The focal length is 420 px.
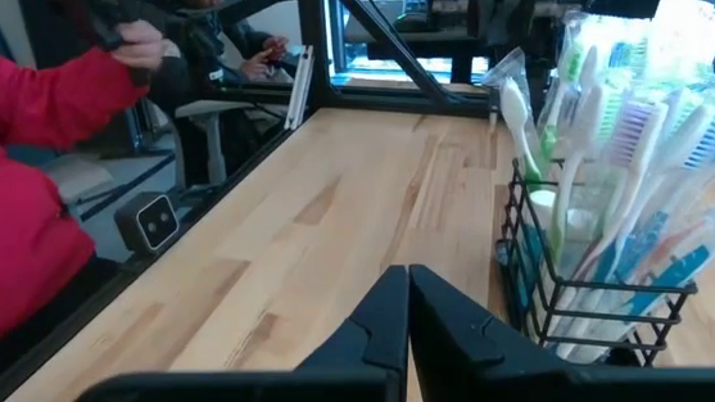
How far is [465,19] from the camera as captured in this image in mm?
505

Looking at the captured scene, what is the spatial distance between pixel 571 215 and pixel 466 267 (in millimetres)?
171

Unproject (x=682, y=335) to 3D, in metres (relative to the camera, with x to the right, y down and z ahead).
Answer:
(0.246, 0.102, 0.299)

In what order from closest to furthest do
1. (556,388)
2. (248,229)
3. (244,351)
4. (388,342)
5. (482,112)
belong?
(556,388) → (388,342) → (244,351) → (248,229) → (482,112)

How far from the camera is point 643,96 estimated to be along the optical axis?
7.10 inches

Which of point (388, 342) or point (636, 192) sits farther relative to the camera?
point (636, 192)

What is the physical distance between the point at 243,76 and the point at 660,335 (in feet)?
2.636

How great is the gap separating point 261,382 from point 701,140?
0.701 feet

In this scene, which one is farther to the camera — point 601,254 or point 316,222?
point 316,222

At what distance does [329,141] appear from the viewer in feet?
2.069

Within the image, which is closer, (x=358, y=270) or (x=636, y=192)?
(x=636, y=192)

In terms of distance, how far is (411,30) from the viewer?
993 mm

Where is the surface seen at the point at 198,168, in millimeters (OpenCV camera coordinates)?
(-507, -102, 1339)

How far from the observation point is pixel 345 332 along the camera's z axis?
68 millimetres

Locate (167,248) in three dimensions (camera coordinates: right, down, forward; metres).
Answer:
(-0.192, 0.048, 0.424)

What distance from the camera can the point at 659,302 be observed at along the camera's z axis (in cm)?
21.6

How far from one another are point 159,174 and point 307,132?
1.967m

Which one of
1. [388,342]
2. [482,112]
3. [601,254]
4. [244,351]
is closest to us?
[388,342]

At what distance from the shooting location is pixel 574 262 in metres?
0.224

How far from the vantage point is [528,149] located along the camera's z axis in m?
0.285

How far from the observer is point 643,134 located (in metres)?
0.174

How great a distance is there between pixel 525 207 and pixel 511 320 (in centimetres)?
9.1

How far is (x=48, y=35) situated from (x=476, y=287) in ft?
9.197
